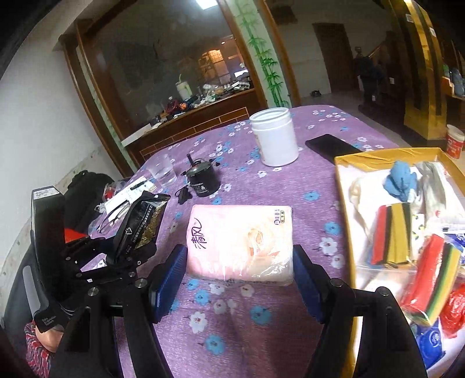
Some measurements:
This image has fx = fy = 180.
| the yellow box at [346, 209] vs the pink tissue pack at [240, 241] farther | the yellow box |
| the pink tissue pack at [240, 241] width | 2.0 in |
